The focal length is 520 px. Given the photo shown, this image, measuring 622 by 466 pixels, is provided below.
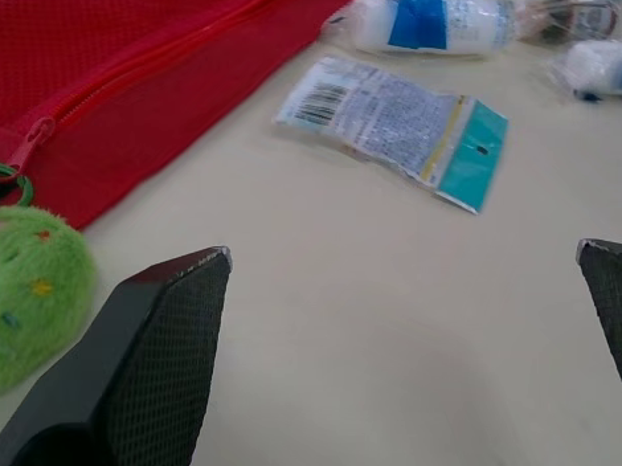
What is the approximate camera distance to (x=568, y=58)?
263mm

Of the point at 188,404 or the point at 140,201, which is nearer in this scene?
the point at 188,404

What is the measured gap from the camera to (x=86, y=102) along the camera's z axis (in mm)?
204

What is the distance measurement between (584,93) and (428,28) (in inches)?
3.52

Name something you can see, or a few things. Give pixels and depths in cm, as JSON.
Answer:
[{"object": "red pouch", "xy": [131, 40], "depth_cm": 24.1}]

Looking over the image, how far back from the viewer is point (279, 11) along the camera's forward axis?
0.276 meters

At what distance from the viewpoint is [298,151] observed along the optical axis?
212 mm

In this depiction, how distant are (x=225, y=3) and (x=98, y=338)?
24.6 centimetres

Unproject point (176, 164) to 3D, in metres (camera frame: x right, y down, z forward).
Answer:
(-0.050, -0.026, 0.200)

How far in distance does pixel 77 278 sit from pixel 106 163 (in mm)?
58

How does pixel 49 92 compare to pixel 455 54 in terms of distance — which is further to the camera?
pixel 455 54

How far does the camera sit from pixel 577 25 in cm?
29.0

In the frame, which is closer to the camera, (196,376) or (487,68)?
(196,376)

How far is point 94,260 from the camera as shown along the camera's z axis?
0.551 ft

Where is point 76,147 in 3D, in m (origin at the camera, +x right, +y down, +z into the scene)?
(-0.083, -0.031, 0.191)

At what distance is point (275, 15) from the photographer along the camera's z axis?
27.3 cm

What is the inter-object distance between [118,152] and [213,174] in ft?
0.113

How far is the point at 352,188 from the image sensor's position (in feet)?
0.659
